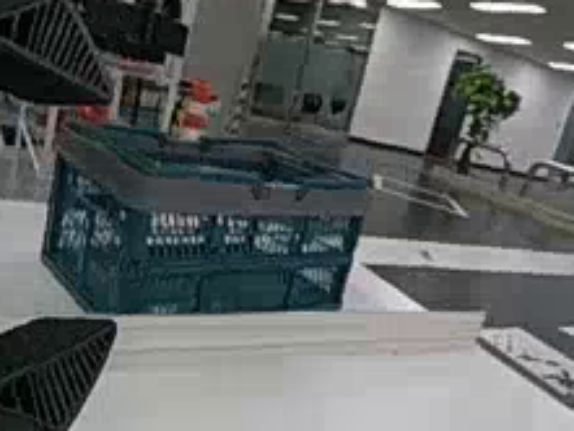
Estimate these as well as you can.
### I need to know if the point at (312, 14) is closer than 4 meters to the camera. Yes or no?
no

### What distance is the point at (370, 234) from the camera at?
Maybe 4.22 meters.

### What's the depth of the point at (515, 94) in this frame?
8.50 meters.

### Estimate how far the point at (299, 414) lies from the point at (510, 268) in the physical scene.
Close to 4.16 meters.

